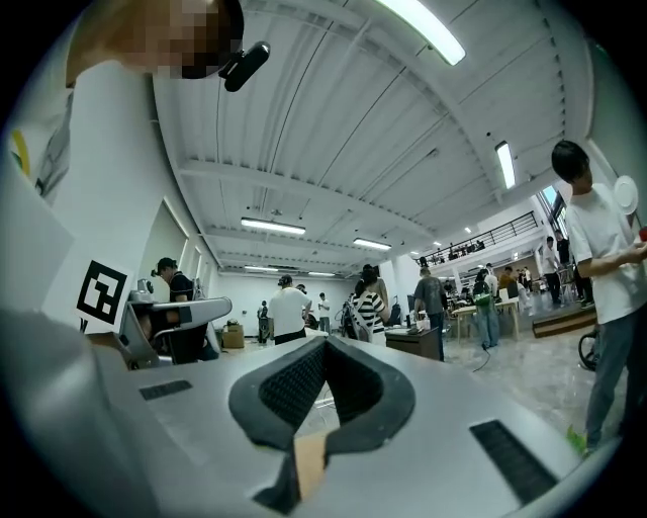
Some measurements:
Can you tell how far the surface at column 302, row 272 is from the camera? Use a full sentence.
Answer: From the look of it, the surface at column 302, row 272 is 5.39 metres from the camera.
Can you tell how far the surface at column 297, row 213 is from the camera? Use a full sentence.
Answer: From the look of it, the surface at column 297, row 213 is 2.84 metres from the camera.
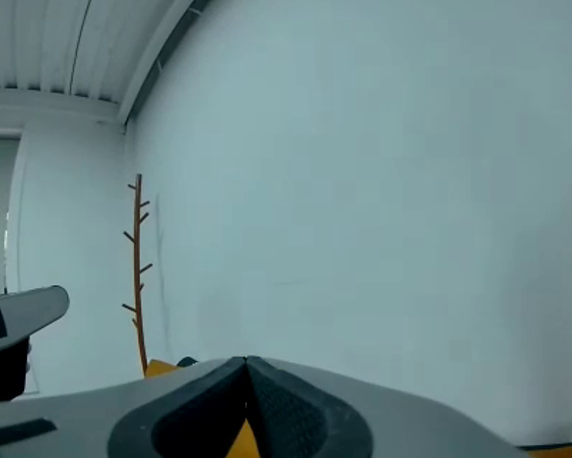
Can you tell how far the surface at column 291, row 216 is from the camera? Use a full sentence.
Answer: From the look of it, the surface at column 291, row 216 is 0.58 metres from the camera.
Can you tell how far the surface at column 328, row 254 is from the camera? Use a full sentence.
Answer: From the look of it, the surface at column 328, row 254 is 0.51 metres from the camera.
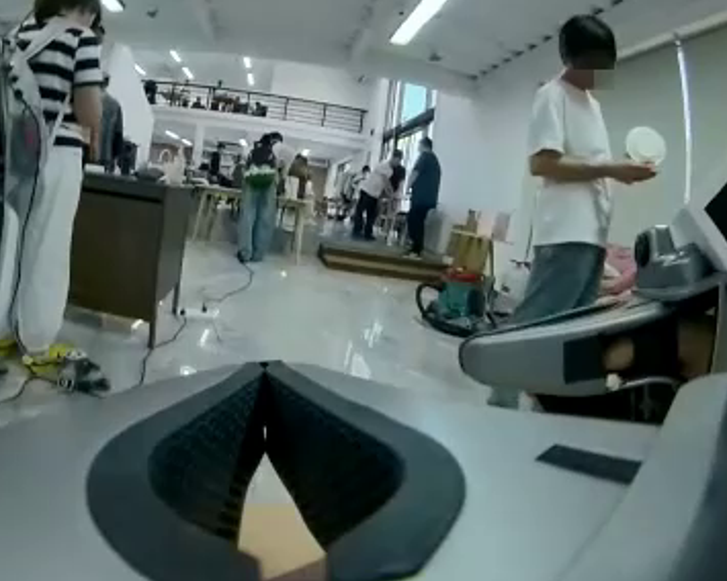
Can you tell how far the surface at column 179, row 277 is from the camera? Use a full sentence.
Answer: From the look of it, the surface at column 179, row 277 is 1.50 metres from the camera.
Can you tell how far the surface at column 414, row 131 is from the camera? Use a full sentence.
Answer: From the look of it, the surface at column 414, row 131 is 4.80 metres from the camera.
